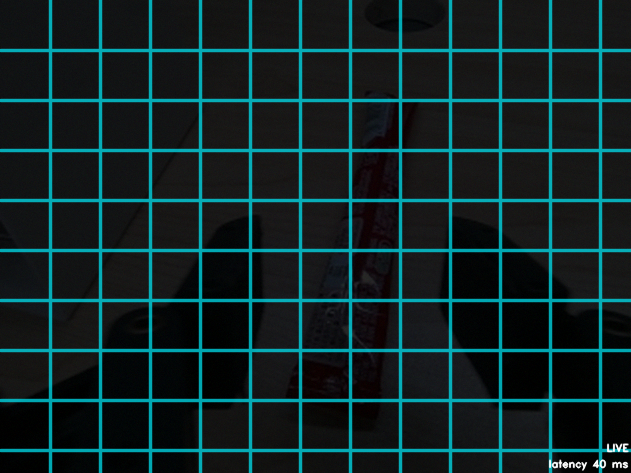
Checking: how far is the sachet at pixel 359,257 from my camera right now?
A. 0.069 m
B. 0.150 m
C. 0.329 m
B.
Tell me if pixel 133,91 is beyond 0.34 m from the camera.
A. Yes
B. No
B.
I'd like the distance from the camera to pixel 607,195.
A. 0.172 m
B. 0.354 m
A.
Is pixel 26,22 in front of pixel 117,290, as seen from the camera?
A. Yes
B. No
A.
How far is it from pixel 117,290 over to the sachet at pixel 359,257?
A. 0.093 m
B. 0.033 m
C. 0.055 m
A.
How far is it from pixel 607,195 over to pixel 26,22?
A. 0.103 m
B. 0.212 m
B.
